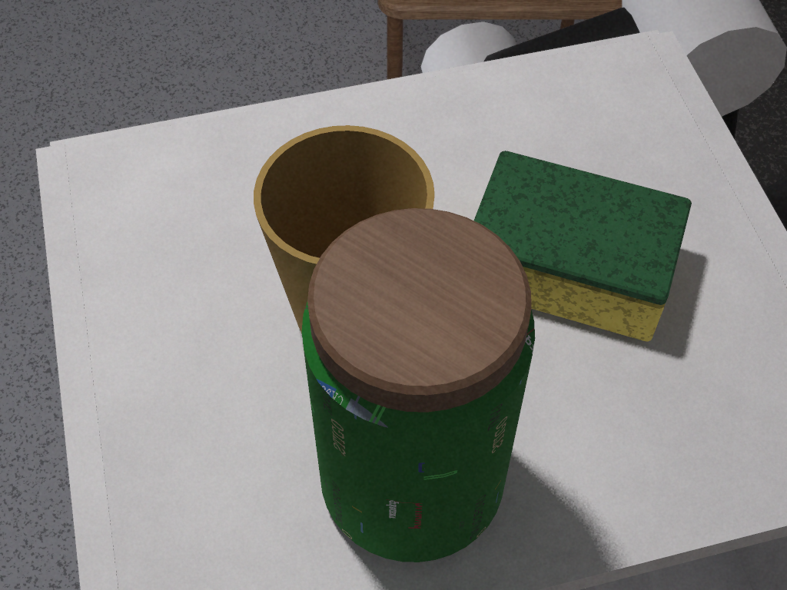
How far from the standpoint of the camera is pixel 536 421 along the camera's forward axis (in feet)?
1.569

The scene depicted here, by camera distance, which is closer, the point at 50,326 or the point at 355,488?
the point at 355,488

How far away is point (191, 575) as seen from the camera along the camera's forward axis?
44.0 cm

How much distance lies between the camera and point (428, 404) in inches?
13.06

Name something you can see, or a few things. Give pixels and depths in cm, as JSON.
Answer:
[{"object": "jar", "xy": [416, 379], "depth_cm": 32.7}]

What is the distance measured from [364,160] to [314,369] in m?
0.141

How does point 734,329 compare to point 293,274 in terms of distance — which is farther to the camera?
point 734,329

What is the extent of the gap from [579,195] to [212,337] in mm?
180

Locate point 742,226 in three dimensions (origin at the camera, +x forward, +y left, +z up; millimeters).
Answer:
(538, -171, 34)

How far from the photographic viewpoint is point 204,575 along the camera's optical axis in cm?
44.0

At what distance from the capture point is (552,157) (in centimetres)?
56.2

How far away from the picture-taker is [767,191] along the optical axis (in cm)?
128.2

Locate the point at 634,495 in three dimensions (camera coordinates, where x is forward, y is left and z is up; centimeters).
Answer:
(45.9, -10.1, -8.4)

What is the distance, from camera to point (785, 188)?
4.214 ft

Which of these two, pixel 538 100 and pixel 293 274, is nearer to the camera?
pixel 293 274

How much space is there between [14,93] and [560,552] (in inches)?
85.68

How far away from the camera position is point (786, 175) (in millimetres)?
1298

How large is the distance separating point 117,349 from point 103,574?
0.105 m
